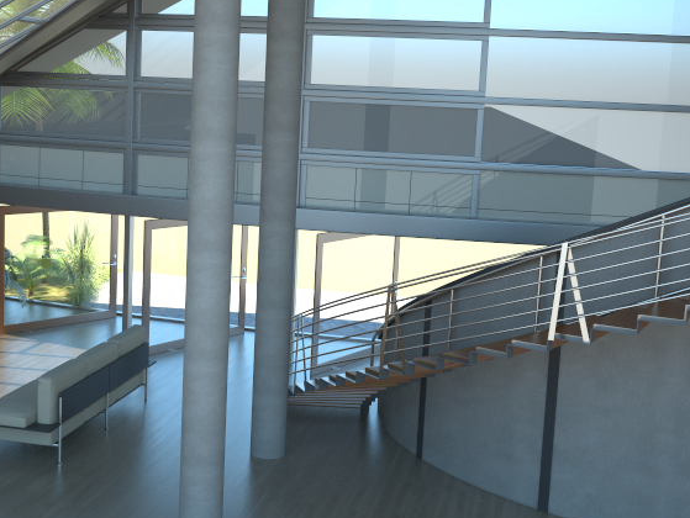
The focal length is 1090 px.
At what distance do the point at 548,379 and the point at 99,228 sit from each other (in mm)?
9368

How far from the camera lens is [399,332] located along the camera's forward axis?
1004cm

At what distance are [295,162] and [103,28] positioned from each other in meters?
5.82

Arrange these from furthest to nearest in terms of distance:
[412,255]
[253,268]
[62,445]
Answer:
1. [412,255]
2. [253,268]
3. [62,445]

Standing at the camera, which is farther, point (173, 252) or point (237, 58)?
point (173, 252)

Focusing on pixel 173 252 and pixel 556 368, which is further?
pixel 173 252

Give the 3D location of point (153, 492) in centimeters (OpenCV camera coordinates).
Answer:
(-184, 225, 1047)

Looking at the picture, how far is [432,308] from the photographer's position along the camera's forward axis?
1162 cm

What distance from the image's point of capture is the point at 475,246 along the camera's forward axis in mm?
29046

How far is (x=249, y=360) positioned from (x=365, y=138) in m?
3.59

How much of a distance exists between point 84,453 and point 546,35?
7.94 meters

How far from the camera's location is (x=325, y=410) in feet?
44.3

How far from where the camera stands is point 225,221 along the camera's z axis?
8.99 metres

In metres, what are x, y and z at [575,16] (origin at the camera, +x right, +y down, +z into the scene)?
(3.02, -3.18, 14.47)

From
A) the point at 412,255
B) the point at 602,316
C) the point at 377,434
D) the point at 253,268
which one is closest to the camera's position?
the point at 602,316

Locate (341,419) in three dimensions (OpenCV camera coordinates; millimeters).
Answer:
(-49, 1925, 13149)

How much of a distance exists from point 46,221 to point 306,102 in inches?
186

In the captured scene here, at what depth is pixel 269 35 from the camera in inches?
434

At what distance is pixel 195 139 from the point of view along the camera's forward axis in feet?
29.1

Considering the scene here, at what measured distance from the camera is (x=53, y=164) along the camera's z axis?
16.2m

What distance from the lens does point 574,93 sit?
1461cm

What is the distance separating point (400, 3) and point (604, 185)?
365 centimetres

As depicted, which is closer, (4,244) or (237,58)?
(237,58)
